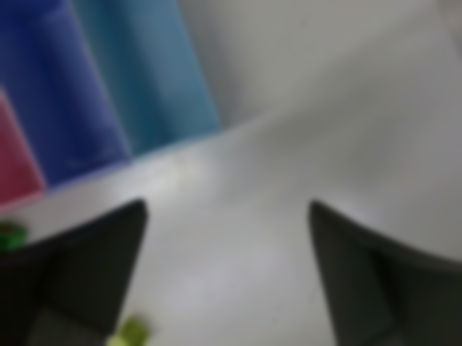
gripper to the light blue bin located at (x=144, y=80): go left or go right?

left

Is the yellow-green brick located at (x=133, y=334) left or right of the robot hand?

left

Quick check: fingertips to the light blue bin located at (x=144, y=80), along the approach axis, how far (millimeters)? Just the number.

162

